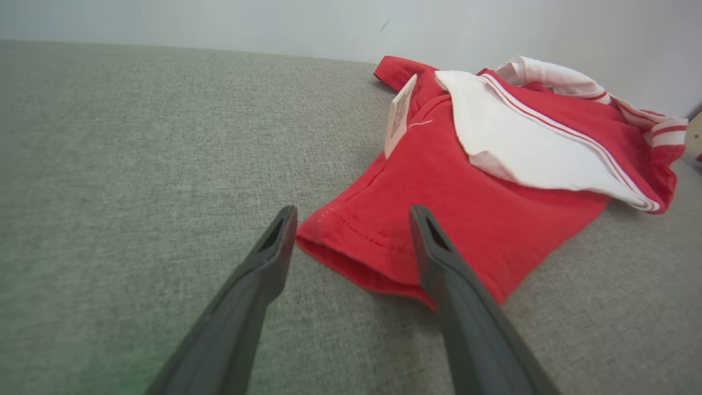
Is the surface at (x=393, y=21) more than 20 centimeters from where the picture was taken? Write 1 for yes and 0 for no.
1

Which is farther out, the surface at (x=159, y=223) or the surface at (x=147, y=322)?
The surface at (x=159, y=223).

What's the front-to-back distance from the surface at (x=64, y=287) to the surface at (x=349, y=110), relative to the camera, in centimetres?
Approx. 11.0 centimeters.

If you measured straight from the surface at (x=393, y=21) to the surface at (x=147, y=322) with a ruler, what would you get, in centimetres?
Approx. 47.1 centimeters.

